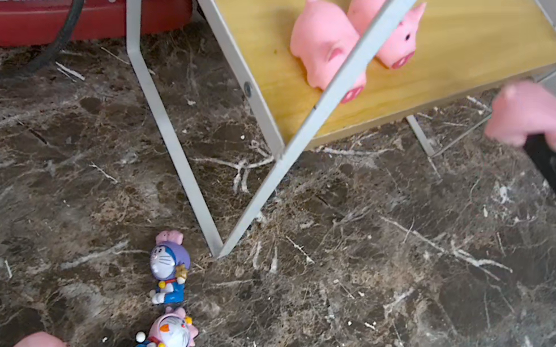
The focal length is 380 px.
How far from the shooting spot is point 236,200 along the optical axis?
1.127 ft

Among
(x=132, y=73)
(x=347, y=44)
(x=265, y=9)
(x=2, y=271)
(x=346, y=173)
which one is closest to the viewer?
(x=347, y=44)

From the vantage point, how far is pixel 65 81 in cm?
33.7

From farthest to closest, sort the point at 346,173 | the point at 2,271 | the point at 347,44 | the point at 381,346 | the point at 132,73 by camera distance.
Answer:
1. the point at 346,173
2. the point at 132,73
3. the point at 381,346
4. the point at 2,271
5. the point at 347,44

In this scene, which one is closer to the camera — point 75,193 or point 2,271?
point 2,271

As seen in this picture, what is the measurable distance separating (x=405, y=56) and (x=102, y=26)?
0.857ft

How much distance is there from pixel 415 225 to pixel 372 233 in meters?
0.06

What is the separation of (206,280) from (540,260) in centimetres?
40.0

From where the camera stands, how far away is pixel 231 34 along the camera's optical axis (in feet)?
0.66

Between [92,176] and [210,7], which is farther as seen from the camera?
[92,176]

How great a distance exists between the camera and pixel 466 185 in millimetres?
457

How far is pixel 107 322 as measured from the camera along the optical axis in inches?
10.40

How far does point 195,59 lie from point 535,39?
0.983 feet

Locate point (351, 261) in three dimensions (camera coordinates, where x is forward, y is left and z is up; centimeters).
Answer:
(35.6, -7.0, -8.1)

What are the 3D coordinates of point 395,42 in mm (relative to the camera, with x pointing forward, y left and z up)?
(216, -64, 65)

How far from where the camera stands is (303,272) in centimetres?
33.4

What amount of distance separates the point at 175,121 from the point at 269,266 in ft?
0.50

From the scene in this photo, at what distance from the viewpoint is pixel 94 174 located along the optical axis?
0.31 metres

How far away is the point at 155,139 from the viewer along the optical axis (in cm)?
34.2

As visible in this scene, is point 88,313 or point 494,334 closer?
point 88,313

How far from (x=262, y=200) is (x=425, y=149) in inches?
11.68

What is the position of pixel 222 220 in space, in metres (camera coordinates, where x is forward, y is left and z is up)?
(0.329, 0.049, -0.040)

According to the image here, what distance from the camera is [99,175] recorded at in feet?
1.02
